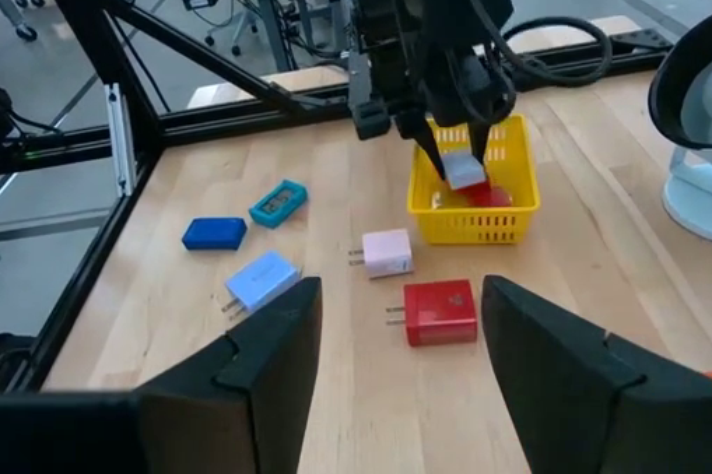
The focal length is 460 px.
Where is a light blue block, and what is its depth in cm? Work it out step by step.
Position in the image: (269, 276)
Edge pixels: (238, 300), (286, 261)
Apparent size = √((286 − 238)² + (300 − 261)²) = 62 px
Real size ≈ 5.4 cm
Distance = focal length × real size ÷ apparent size = 460 × 5.4 ÷ 62 = 40.1 cm
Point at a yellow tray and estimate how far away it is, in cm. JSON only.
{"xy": [467, 224], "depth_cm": 40.7}
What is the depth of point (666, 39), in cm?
63.0
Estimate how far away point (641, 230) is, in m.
0.414
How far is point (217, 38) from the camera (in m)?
3.245
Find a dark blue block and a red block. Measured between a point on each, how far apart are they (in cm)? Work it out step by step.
Dark blue block: pixel (216, 234), depth ≈ 48.6 cm
Red block: pixel (439, 305), depth ≈ 36.0 cm
Offset in the image plane ≈ 22.5 cm
Depth offset = 48.6 − 36.0 = 12.6 cm
Total distance = √(offset in the image plane² + depth offset²) = √(22.5² + 12.6²) = 25.8 cm
